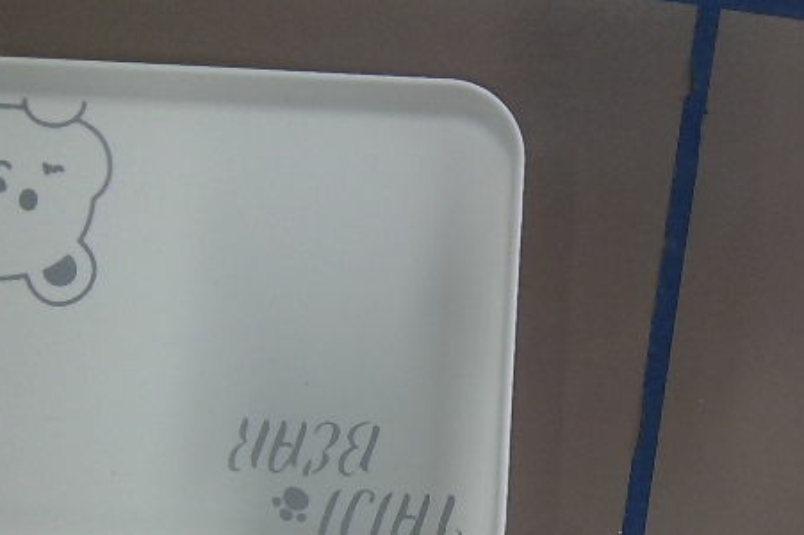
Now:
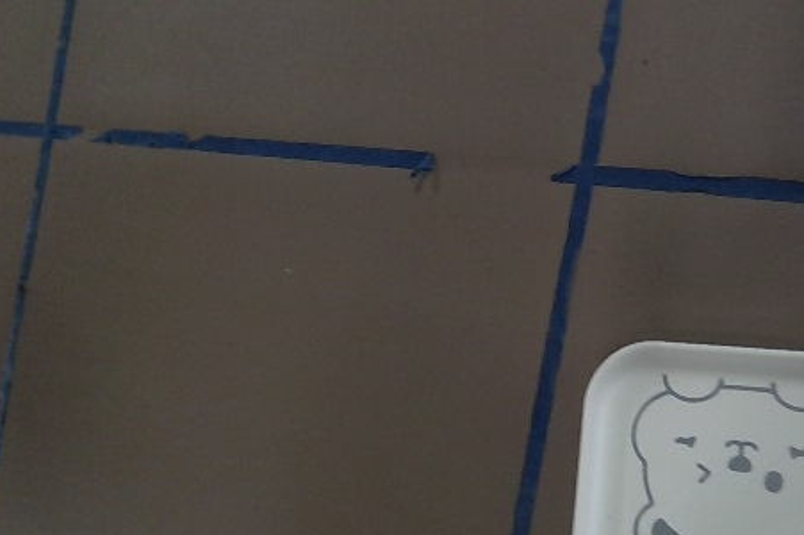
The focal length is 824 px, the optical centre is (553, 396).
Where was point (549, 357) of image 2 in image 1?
out of view
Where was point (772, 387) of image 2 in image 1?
[24, 104]
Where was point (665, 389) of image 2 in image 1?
out of view
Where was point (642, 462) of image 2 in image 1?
out of view
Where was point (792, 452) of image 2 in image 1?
[45, 168]
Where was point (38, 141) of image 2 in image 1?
out of view
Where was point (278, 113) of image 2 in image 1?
out of view
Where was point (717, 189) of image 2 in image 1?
out of view
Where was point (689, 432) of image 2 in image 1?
out of view
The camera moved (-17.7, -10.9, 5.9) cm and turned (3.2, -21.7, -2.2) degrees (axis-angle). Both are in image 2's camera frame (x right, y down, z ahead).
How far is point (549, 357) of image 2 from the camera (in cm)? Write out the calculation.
Match in image 1: out of view, so can't triangulate
Depth ≈ 41.5 cm
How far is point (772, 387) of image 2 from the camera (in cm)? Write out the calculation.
Match in image 1: (24, 104)
Lens distortion: small
Without the rotation = (24, 104) rotated by (-3.2, 21.7, 2.2) degrees = (406, 180)
Parallax in x = 406 − 772 = -366 px
Pixels from centre = 406 − 553 = -147 px
Depth = (focal length × move right − pixels from centre × move ahead) / parallax = (824 × (-17.7) − (-147) × 5.9) / (-366) = (-14584.8 − (-867.3)) / (-366) = -13717.5 / (-366) = 37.5 cm
